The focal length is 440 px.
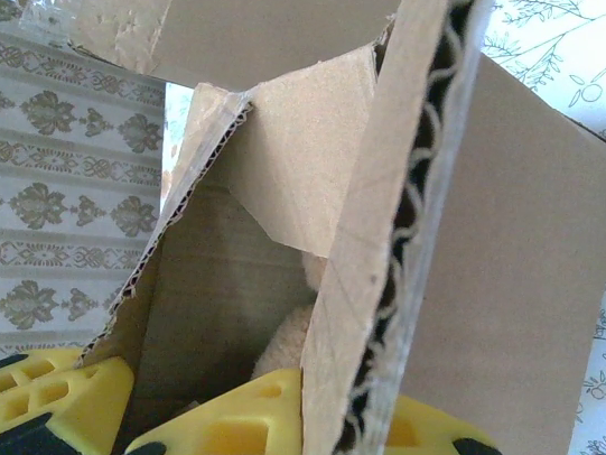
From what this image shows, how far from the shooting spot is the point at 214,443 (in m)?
0.070

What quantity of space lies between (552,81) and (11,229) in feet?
2.178

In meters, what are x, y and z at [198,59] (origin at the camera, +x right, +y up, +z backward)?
(-0.069, 0.111, -0.288)

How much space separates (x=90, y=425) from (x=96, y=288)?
56.3 centimetres

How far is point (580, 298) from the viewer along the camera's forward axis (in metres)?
0.178

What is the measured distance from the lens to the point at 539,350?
0.163 m

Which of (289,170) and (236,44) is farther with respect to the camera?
(236,44)

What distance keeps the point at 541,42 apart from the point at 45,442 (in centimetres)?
30.2

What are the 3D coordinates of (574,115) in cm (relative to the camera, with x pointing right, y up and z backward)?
(14.3, 5.9, -22.8)

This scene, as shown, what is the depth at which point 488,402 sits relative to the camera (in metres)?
0.148

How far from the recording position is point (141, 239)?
0.724m

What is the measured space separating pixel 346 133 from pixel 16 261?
64.1 centimetres

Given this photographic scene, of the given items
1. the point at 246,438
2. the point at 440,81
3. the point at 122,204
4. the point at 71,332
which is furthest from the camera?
the point at 122,204

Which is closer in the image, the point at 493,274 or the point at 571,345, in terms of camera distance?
the point at 493,274

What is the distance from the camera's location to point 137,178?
0.729m

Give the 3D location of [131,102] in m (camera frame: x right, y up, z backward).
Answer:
(-0.290, 0.211, -0.736)

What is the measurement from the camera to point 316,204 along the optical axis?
13.4 cm

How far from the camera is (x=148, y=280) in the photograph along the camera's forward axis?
0.573ft

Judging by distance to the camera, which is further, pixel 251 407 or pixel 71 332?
pixel 71 332

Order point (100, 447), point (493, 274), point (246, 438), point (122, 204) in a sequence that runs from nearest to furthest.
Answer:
point (246, 438), point (493, 274), point (100, 447), point (122, 204)

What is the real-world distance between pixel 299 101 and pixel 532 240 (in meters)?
0.092

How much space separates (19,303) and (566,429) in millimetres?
658

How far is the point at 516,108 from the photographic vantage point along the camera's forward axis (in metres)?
0.133
